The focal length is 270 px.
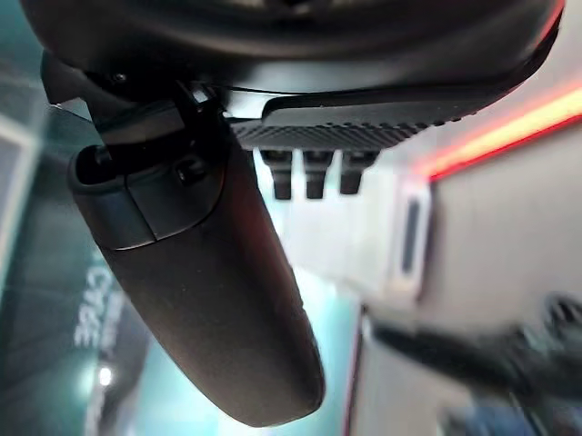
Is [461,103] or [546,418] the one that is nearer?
[461,103]

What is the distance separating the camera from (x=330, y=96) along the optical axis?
6.4 cm

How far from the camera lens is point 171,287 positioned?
0.259 ft

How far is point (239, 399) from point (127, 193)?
7.8cm

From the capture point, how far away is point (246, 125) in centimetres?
7.9

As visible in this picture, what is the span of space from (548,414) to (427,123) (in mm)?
364

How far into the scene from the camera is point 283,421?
10.7cm

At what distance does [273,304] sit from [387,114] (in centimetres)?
6.0

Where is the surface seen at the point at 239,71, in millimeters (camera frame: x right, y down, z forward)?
(-11, -34, 59)

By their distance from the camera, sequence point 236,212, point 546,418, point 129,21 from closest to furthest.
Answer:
point 129,21 → point 236,212 → point 546,418

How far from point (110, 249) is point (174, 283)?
0.019 meters

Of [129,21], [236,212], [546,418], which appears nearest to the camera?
[129,21]

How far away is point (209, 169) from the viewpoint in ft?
0.214

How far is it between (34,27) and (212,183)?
0.043m

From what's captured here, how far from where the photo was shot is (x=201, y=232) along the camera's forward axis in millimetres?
70

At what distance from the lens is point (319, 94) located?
0.209 ft

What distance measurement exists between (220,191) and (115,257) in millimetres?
36

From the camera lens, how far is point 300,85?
0.204ft

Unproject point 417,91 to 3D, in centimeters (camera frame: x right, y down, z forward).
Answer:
(2.8, -3.1, 6.2)

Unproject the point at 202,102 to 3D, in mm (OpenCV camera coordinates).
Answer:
(-21, -30, 66)

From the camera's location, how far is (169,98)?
0.061 metres

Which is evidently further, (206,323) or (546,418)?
(546,418)

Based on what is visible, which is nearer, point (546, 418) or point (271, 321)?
point (271, 321)
